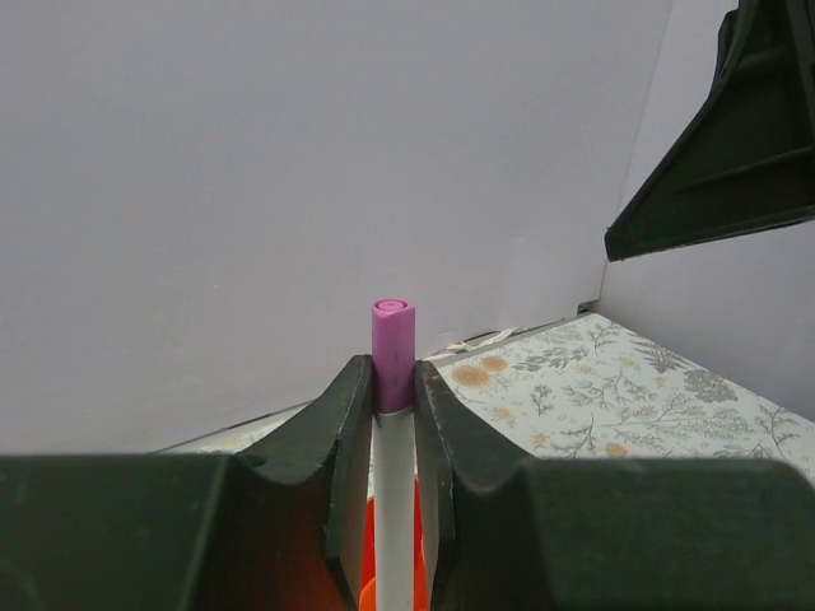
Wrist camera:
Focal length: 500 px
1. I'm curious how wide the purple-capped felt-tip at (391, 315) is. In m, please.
0.012 m.
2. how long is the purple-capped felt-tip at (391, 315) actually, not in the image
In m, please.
0.032 m.
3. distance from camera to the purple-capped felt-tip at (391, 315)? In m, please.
0.136 m.
